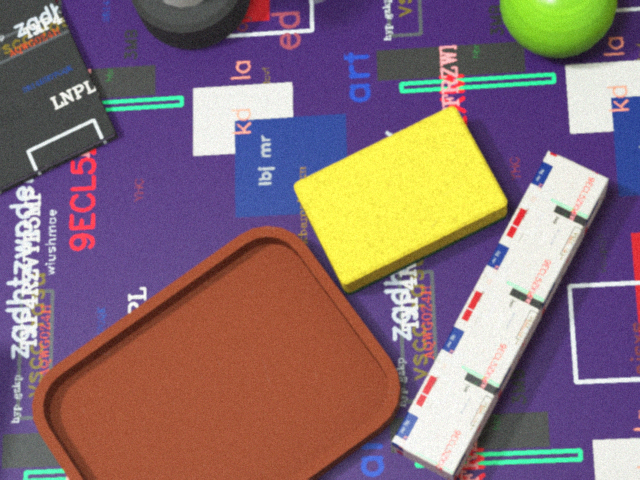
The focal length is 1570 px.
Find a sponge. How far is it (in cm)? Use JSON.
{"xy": [401, 200], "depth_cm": 95.7}
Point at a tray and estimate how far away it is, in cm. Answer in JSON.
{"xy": [224, 376], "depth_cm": 96.7}
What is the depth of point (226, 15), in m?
1.005
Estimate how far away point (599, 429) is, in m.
0.937
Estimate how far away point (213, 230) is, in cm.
99.8
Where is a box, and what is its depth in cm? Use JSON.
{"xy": [500, 316], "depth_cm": 92.5}
